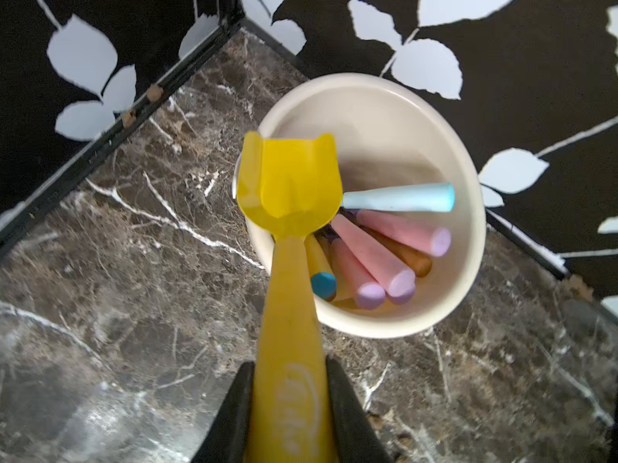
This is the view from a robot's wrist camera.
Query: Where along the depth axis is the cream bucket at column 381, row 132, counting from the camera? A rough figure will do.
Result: 284 mm, roughly.
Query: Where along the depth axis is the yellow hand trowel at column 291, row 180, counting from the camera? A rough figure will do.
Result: 172 mm, roughly.
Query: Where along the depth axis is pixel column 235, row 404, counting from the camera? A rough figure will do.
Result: 65 mm, roughly.
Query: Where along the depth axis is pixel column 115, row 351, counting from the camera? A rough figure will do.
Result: 294 mm, roughly.
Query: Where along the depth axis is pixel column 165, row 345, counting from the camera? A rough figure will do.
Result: 311 mm, roughly.
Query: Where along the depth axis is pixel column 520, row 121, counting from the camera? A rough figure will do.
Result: 376 mm, roughly.
